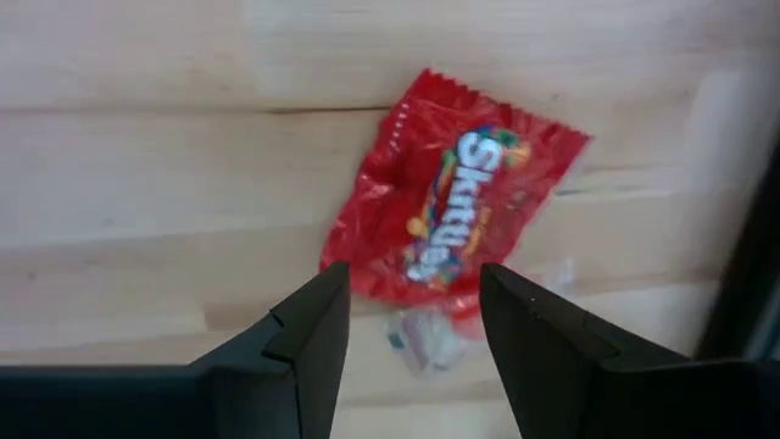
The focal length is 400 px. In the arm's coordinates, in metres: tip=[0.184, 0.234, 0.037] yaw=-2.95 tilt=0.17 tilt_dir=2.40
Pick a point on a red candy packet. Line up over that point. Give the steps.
Red candy packet: at (467, 162)
Where the gripper would land: (410, 229)
Gap right in the image ≈ 0.018 m
Gap up in the image ≈ 0.024 m
Image right, in the arm's axes = (cos(yaw), sin(yaw)) = (cos(-2.95), sin(-2.95)) = (-0.982, -0.190)
Image up, in the arm's axes = (-sin(yaw), cos(yaw)) = (0.190, -0.982)
Move = gap right · image right + gap up · image up = 0.018 · (-0.982, -0.190) + 0.024 · (0.190, -0.982) = (-0.013, -0.027) m
Target = tip + move = (0.184, 0.234) + (-0.013, -0.027) = (0.171, 0.207) m
Length of the move = √((-0.013)² + (-0.027)²) = 0.030 m
Lined up before the move (within 0.02 m)? 0.030 ≥ 0.02, so no
